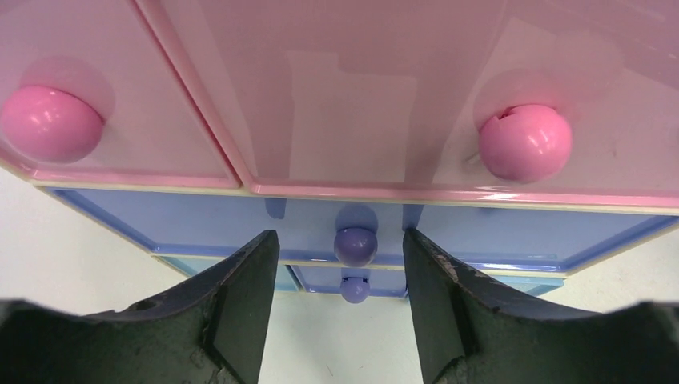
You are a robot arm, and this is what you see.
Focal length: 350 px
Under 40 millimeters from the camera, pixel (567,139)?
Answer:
No.
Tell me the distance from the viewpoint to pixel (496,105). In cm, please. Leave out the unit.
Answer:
7.5
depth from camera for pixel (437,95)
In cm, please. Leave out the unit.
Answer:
7.4
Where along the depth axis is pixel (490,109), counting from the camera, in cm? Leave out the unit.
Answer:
7.6
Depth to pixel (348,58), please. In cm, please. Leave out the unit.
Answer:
6.7
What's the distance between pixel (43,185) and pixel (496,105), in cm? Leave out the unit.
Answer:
14.4
